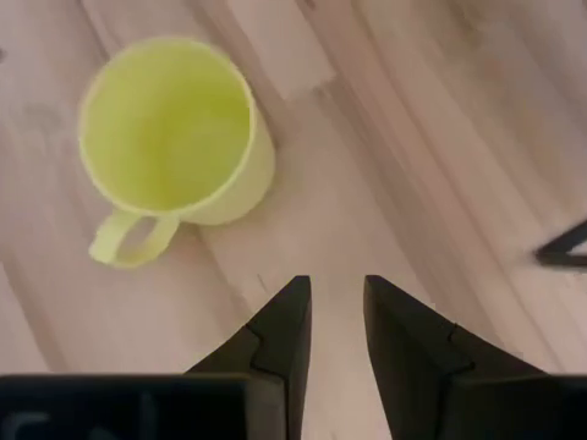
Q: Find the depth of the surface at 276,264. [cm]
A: Maybe 27.1 centimetres.
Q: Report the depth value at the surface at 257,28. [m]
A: 0.289 metres from the camera.
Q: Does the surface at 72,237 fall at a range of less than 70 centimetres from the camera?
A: Yes.
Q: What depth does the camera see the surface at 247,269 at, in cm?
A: 27.2 centimetres from the camera.
